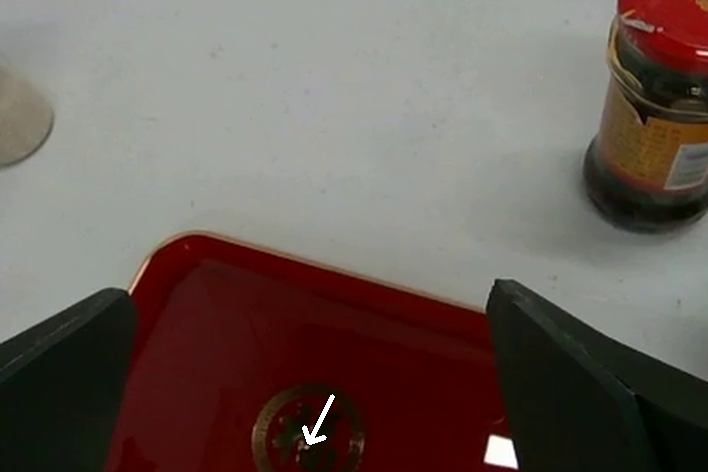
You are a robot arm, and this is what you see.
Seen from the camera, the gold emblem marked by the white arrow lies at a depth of 327 mm.
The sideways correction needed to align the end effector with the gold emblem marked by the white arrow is 6 mm left.
